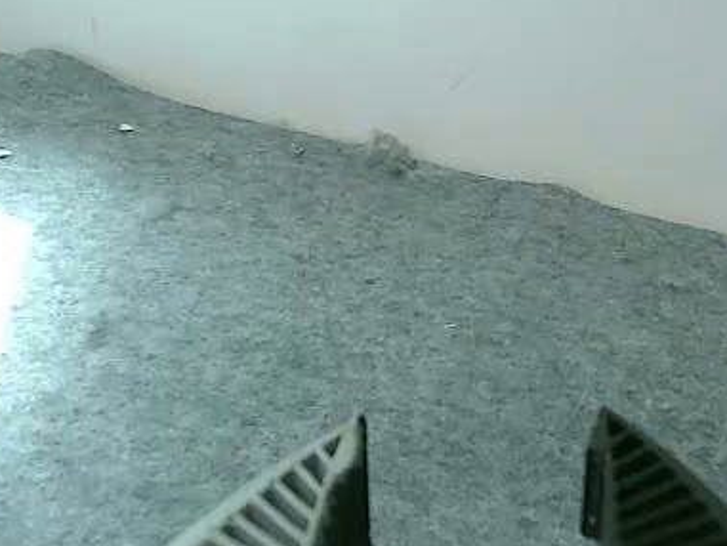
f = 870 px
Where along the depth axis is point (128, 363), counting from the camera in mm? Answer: 391 mm
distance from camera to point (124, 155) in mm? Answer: 508 mm
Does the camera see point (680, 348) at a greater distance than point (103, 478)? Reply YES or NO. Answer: YES
